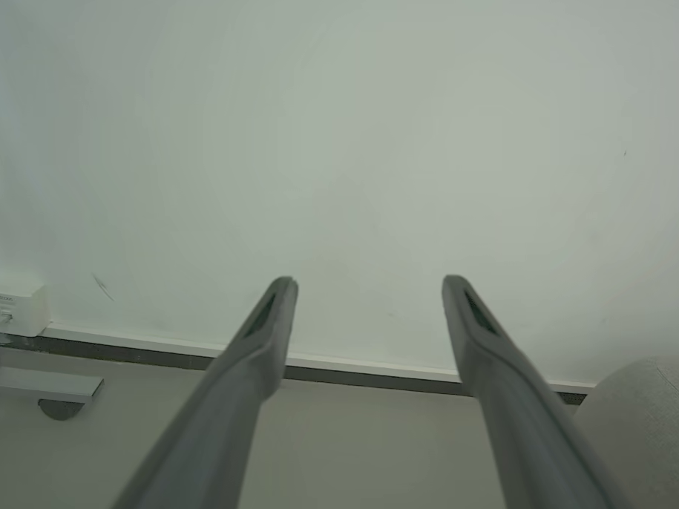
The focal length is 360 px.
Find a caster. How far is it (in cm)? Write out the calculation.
Position in the image: (61, 411)
Edges: (40, 408), (78, 412)
Apparent span = sqrt((78 - 40)^2 + (412 - 408)^2) = 38 px
True span: about 6.0 cm
Depth = focal length * true span / apparent span = 360 * 6.0 / 38 = 56.8 cm
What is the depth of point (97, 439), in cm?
57.7
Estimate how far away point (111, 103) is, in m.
0.525
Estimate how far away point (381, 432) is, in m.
0.718
